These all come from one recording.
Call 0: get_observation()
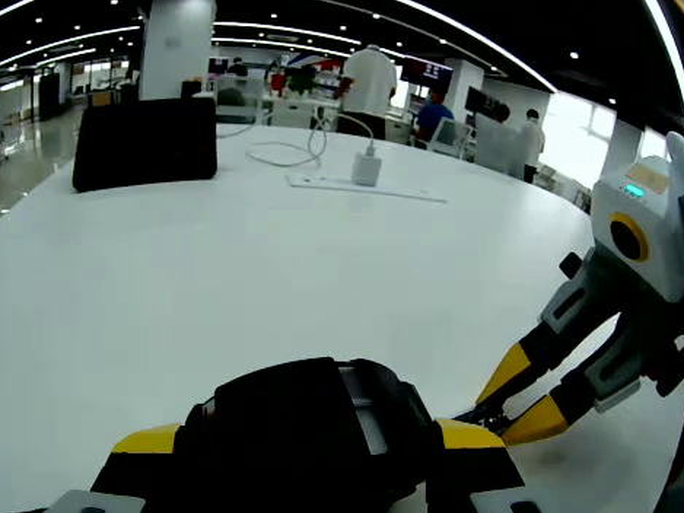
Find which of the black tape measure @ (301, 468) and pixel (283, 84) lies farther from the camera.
pixel (283, 84)
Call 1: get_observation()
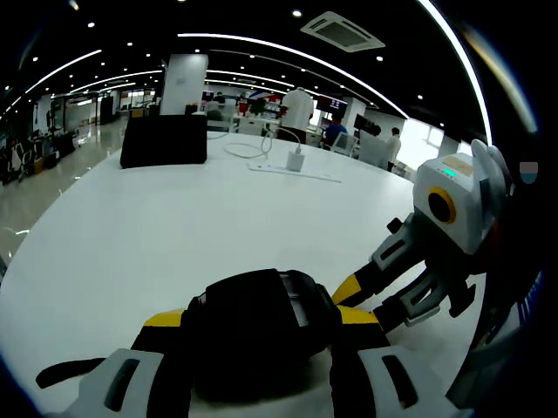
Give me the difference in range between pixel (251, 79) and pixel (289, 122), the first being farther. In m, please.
2.17
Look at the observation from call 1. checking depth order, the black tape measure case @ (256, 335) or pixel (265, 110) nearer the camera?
black tape measure case @ (256, 335)
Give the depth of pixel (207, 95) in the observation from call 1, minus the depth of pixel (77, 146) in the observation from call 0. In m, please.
4.58
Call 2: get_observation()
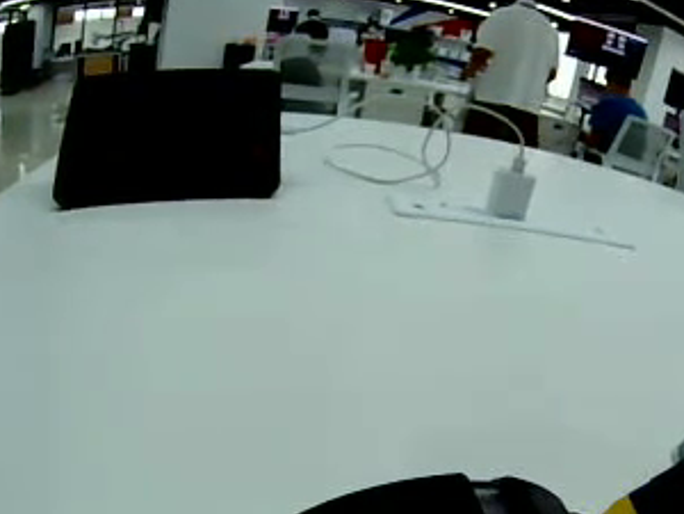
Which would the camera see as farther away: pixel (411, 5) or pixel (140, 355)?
pixel (411, 5)
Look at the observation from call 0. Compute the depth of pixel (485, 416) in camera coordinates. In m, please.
0.16
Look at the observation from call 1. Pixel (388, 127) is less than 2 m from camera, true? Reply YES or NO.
NO.
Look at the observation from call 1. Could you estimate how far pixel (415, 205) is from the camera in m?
0.12
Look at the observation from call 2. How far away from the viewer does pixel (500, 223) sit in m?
0.49
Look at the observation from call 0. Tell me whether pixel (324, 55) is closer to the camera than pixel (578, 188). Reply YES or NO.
NO.
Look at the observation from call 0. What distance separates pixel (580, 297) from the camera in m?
0.16
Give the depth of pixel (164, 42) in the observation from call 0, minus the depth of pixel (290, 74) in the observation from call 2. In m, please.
0.65
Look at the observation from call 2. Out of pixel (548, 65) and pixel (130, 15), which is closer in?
pixel (548, 65)
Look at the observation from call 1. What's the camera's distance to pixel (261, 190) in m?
0.37
